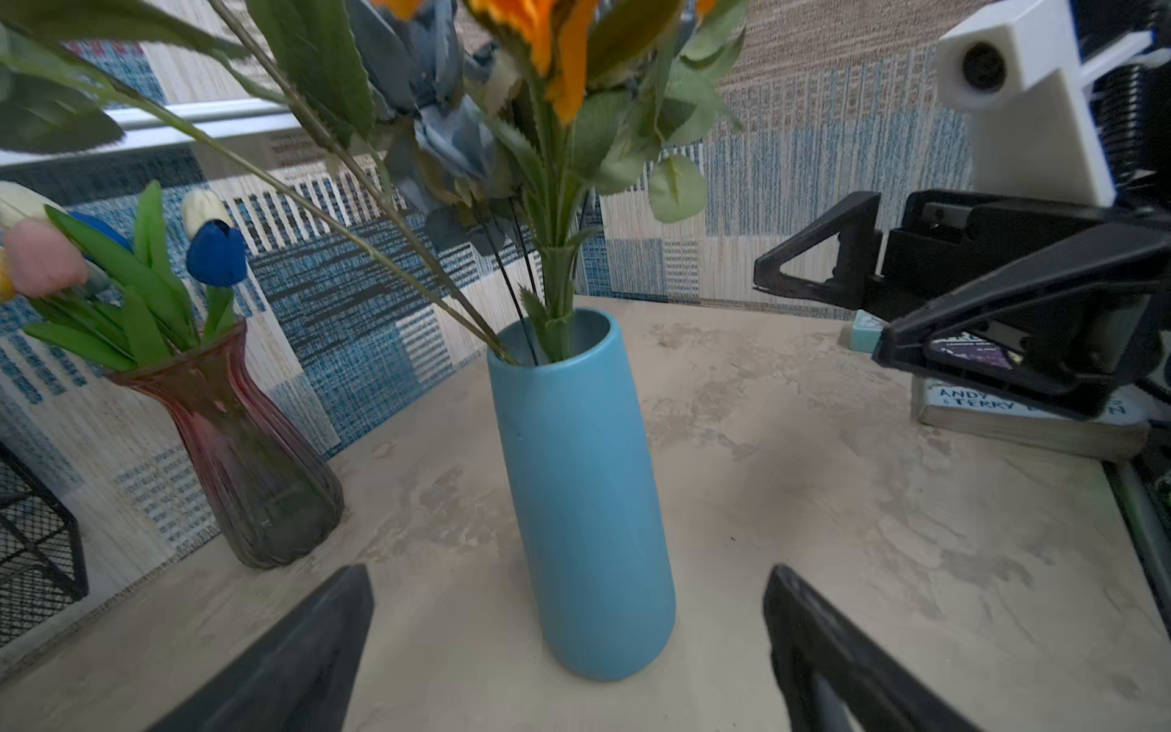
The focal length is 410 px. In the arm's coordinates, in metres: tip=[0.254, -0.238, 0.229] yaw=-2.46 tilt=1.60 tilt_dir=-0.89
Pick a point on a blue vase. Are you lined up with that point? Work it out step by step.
Blue vase: pixel (567, 407)
Where the gripper would land if lowered vertically: below the image
Error right in the image ~ 0.001 m
Error up in the image ~ 0.097 m
Image right, in the arm's axes = (cos(yaw), sin(yaw)) = (cos(-2.46), sin(-2.46)) = (-0.777, -0.630)
Image up, in the arm's axes = (-sin(yaw), cos(yaw)) = (0.630, -0.777)
Move = error right * image right + error up * image up = 0.001 * (-0.777, -0.630) + 0.097 * (0.630, -0.777) = (0.060, -0.076) m
Goal = tip + move = (0.254, -0.238) + (0.060, -0.076) = (0.314, -0.314) m
Length of the move = sqrt(0.060**2 + (-0.076)**2) = 0.097 m
Lined up (within 0.02 m)? 0.097 >= 0.02, so no
